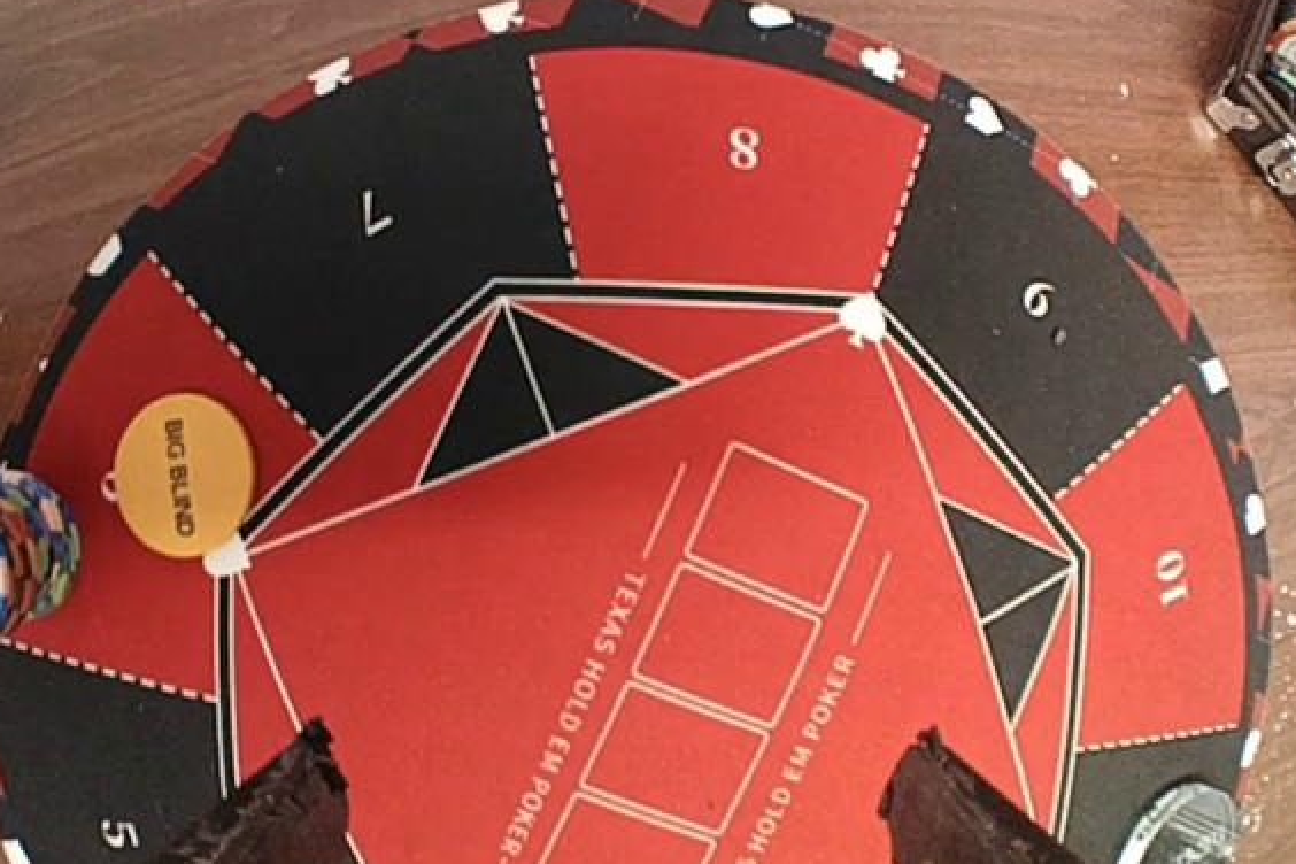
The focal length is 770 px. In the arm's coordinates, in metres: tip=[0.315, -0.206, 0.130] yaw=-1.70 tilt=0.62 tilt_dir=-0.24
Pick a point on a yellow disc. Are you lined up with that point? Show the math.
Yellow disc: at (187, 465)
Where the gripper would land if lowered straight down: (591, 656)
Offset right in the image ≈ -0.121 m
Offset up in the image ≈ 0.052 m
Image right, in the arm's axes = (cos(yaw), sin(yaw)) = (cos(-1.70), sin(-1.70)) = (-0.129, -0.992)
Image up, in the arm's axes = (-sin(yaw), cos(yaw)) = (0.992, -0.129)
Move = offset right · image right + offset up · image up = -0.121 · (-0.129, -0.992) + 0.052 · (0.992, -0.129) = (0.067, 0.113) m
Target = tip + move = (0.315, -0.206) + (0.067, 0.113) = (0.382, -0.093) m
Distance to move = √(0.067² + 0.113²) = 0.131 m
Lined up (within 0.02 m)? 0.131 ≥ 0.02, so no
